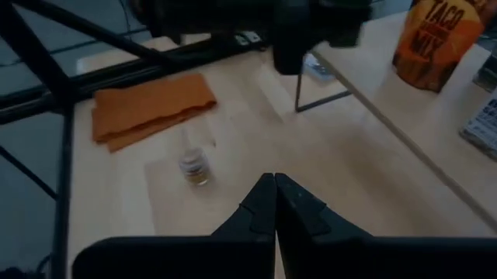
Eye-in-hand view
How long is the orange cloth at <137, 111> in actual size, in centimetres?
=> I'd guess 24 cm.
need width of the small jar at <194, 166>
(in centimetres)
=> Roughly 4 cm.
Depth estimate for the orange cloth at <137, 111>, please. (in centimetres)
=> It's 49 cm away.
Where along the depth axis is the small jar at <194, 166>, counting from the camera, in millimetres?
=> About 361 mm.
